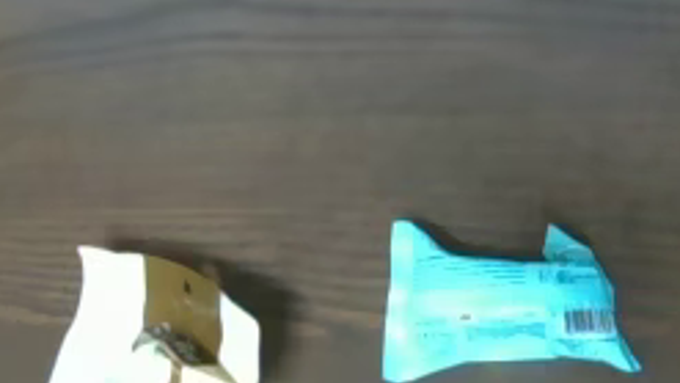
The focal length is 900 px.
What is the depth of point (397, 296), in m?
0.470
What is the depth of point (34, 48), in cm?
67.2
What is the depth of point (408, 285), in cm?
46.6
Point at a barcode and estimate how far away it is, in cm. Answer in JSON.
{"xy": [585, 321], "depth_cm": 42.7}
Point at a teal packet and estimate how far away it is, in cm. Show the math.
Location: (474, 307)
Opposite edges: (389, 301), (612, 301)
Apparent size = 612 − 389 = 223 px
Actual size ≈ 11.0 cm
Depth = focal length × actual size ÷ apparent size = 900 × 11.0 ÷ 223 = 44.4 cm
